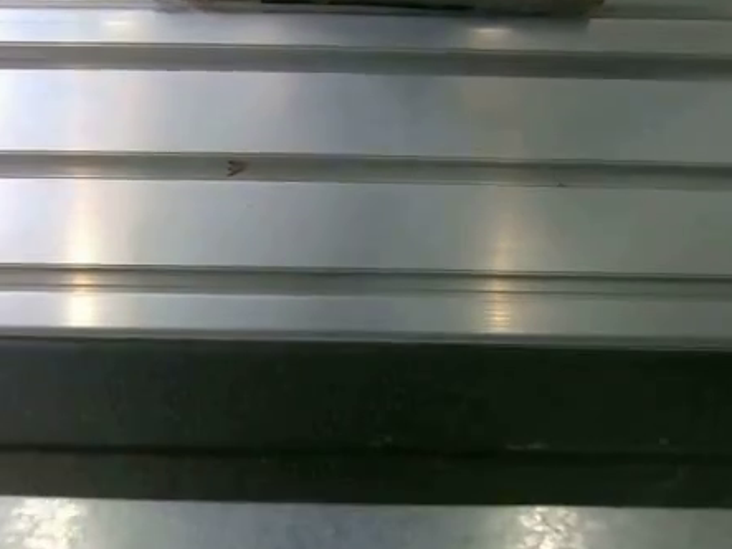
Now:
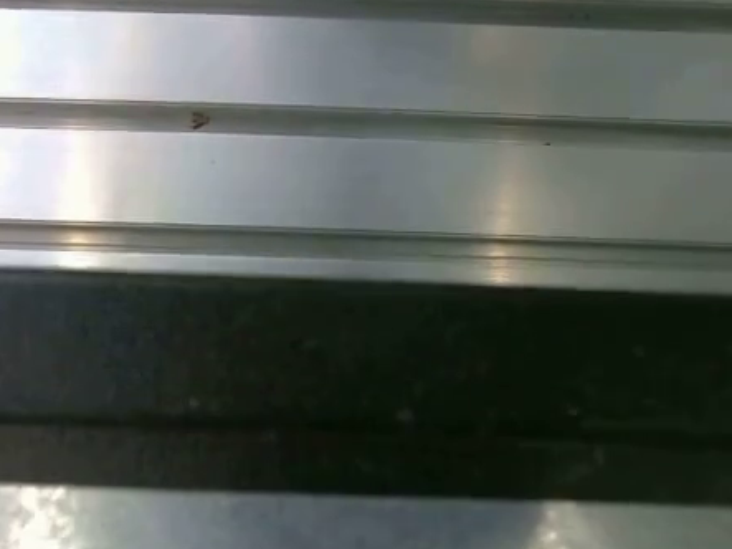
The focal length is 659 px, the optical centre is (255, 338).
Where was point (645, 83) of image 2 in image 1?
[650, 129]
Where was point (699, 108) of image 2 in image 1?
[702, 151]
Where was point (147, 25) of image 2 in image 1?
[187, 82]
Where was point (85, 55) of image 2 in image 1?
[129, 110]
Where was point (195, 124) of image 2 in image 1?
[229, 172]
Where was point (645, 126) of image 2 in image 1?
[652, 168]
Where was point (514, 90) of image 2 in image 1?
[529, 137]
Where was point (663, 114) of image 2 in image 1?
[668, 157]
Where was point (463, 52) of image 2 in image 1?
[481, 102]
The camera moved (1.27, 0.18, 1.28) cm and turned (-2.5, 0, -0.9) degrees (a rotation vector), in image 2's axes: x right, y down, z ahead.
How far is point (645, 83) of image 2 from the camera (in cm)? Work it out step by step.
Same point in image 1: (650, 129)
Lens distortion: small
Without the rotation = (650, 129) rotated by (2.5, 0, 0.9) degrees = (659, 103)
Disparity in y = 103 - 83 = 20 px
Pixels from centre = 103 - 338 = -235 px
Depth = (focal length * move down - pixels from centre * move ahead) / disparity = (659 * 0.18 - (-235) * 1.28) / 20 = (118.62 - (-300.8)) / 20 = 419.42 / 20 = 21.0 cm
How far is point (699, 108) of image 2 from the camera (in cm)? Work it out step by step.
Same point in image 1: (702, 151)
Lens distortion: too large to triangulate
Depth ≈ 20.8 cm
